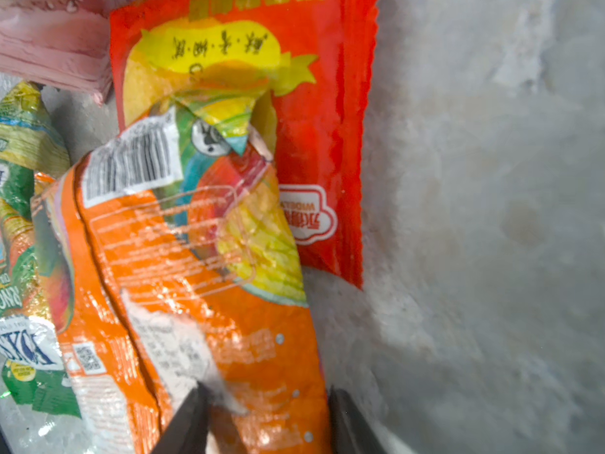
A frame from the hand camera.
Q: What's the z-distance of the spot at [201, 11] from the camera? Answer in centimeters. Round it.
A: approx. 9cm
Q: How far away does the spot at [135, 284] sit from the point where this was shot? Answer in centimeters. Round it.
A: approx. 8cm
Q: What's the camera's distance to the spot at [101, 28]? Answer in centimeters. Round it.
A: approx. 11cm
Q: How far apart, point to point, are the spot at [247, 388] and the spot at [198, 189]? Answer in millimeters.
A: approx. 46mm
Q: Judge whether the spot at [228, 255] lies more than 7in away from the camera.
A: no
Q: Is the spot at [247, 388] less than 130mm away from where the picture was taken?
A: yes
